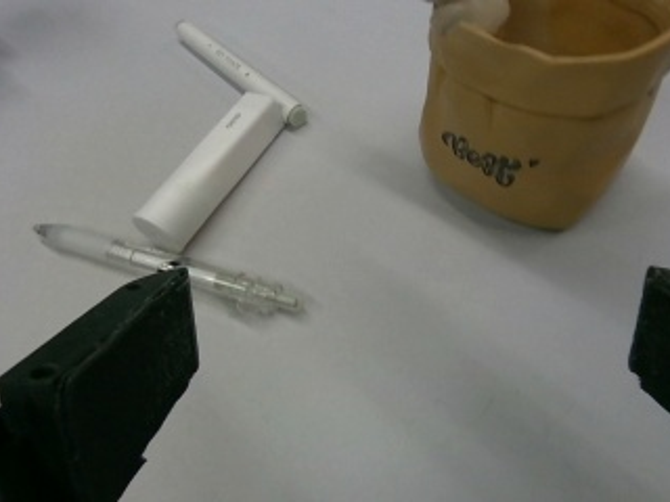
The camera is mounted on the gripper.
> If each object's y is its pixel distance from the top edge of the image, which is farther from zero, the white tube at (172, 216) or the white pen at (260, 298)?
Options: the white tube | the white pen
the white pen
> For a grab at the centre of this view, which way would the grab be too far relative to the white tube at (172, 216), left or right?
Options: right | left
right
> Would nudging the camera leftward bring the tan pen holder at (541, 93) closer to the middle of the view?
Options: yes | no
no
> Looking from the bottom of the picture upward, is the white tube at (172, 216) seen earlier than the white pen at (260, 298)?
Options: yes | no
no
